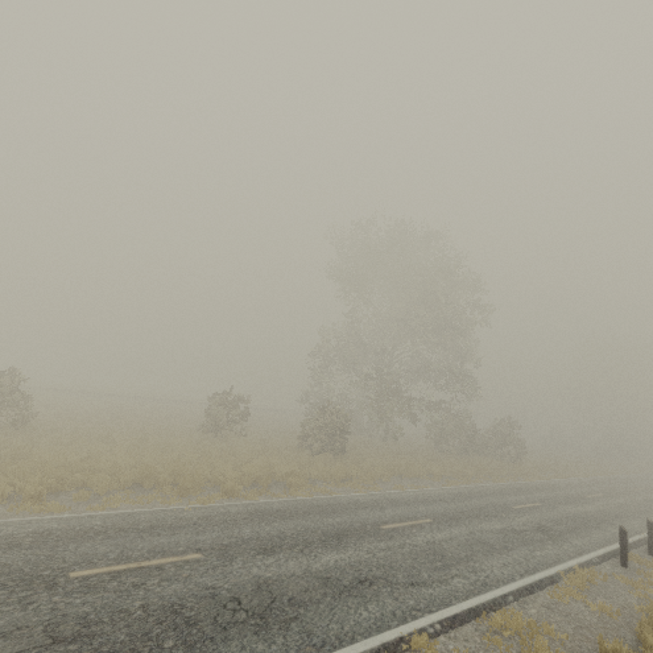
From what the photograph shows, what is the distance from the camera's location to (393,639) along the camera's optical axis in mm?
6687

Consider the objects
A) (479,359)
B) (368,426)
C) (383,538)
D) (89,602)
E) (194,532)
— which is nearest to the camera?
(89,602)

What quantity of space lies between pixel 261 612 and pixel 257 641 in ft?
2.37

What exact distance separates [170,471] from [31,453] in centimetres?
568

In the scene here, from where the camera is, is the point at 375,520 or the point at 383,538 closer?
the point at 383,538

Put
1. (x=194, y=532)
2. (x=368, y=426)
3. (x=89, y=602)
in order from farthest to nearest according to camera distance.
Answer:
(x=368, y=426), (x=194, y=532), (x=89, y=602)

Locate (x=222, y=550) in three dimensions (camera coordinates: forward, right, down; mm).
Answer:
(9015, -2081, 4579)

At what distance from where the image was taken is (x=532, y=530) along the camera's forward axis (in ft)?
43.8

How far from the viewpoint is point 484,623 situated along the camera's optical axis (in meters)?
7.71

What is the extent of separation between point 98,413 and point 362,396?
20266 millimetres

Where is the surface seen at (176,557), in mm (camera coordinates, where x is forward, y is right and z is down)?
(8463, -2817, 4392)

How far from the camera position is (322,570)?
8.63 m

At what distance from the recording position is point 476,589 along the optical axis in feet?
28.7

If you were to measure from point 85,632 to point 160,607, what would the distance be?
104cm

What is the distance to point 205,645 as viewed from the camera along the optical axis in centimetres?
595

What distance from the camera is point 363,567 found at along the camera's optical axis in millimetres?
8999

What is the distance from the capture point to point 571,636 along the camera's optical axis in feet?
25.0

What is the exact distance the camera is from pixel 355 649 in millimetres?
6298

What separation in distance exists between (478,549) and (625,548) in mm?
4516

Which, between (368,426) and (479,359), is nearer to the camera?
(479,359)

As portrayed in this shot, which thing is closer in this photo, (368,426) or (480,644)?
(480,644)
